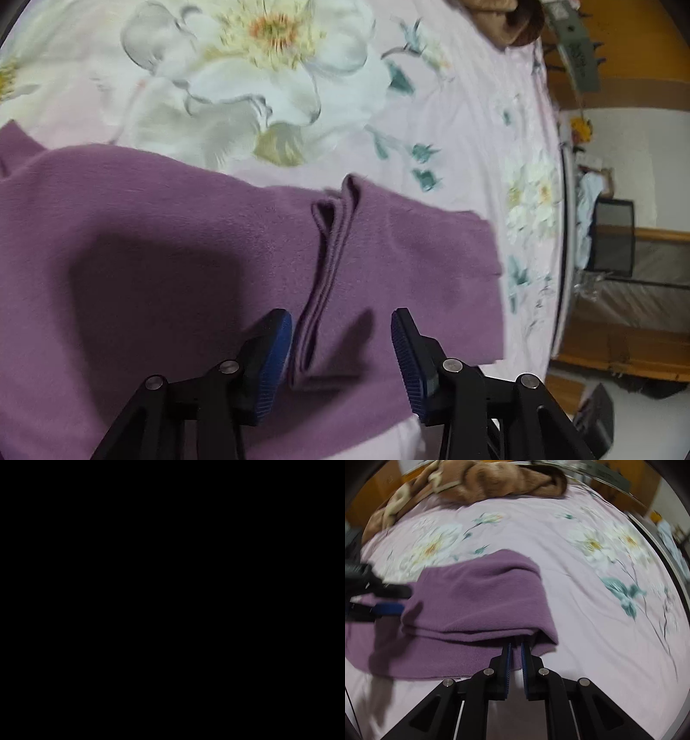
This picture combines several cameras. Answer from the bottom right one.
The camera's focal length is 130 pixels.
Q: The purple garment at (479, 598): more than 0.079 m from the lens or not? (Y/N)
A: Y
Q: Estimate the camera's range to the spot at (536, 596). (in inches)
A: about 5.3 in
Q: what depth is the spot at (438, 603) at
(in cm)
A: about 14.8 cm
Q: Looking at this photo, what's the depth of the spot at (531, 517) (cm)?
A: about 26.9 cm
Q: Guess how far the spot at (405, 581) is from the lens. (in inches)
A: about 8.1 in
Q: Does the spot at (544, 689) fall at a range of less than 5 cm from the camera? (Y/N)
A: N
